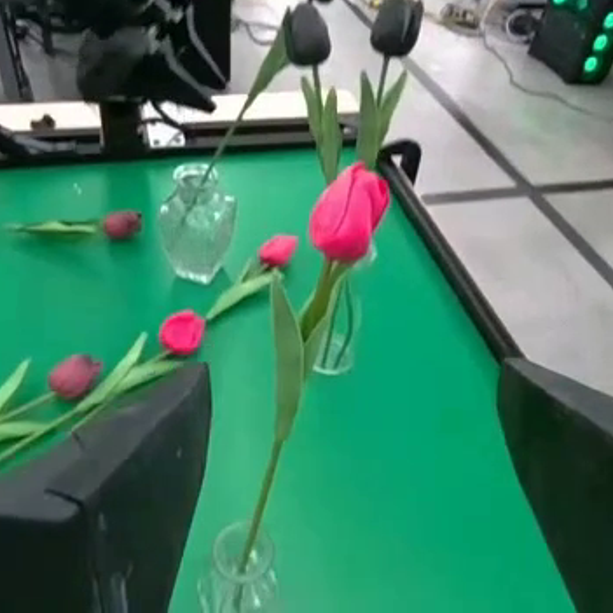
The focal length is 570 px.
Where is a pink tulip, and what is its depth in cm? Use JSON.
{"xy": [184, 325], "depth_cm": 56.0}
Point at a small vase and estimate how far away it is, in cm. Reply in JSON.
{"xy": [199, 208], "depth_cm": 58.0}
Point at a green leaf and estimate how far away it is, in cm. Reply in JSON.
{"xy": [285, 325], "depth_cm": 28.4}
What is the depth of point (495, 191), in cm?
234.2
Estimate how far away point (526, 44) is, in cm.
355.3
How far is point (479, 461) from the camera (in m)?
0.51
